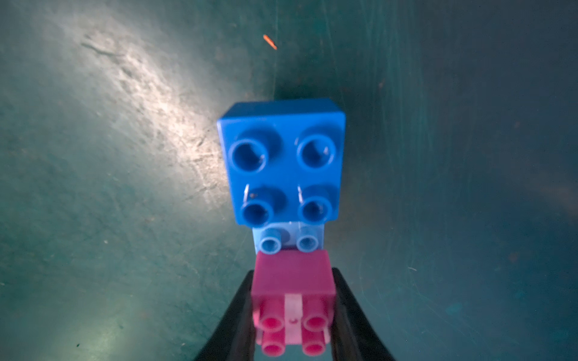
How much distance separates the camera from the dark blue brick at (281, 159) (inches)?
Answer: 2.5 inches
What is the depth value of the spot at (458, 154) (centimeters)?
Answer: 9.8 centimeters
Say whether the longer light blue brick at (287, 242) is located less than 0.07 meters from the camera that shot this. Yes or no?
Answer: No
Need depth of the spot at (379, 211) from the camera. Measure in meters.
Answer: 0.111 meters
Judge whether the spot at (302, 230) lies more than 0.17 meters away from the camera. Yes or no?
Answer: No
